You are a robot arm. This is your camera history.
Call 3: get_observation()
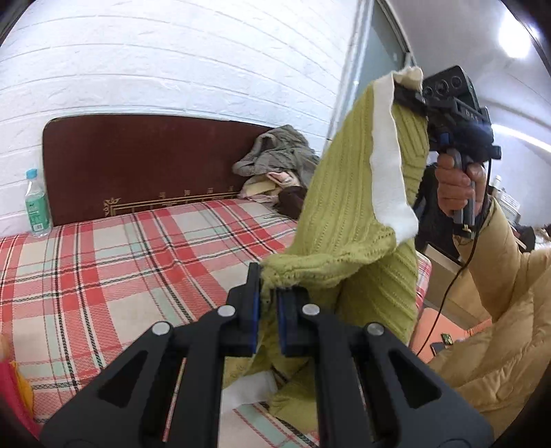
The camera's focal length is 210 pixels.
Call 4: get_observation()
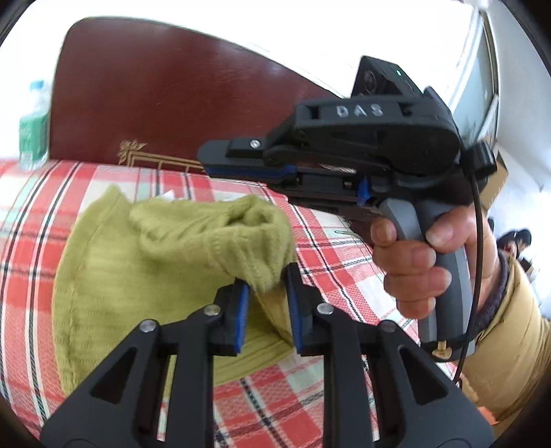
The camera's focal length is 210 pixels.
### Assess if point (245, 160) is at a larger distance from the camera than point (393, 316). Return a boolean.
false

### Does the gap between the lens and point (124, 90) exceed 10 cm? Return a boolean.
true

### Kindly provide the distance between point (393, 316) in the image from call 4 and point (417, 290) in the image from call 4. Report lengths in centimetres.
around 24.6 cm

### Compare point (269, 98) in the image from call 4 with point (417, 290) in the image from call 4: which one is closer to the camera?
point (417, 290) in the image from call 4

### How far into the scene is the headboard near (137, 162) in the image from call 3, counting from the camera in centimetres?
around 41.6 cm

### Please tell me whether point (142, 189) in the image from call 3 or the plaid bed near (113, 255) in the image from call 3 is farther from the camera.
point (142, 189) in the image from call 3

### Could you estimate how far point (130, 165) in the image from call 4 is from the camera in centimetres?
around 31.4 cm

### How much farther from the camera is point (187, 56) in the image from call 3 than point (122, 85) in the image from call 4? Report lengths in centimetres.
18.2 cm

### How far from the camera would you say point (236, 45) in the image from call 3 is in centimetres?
around 47.2 cm

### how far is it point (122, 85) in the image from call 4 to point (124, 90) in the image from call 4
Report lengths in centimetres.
around 1.0 cm

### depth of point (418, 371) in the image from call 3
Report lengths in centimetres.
around 4.1 cm

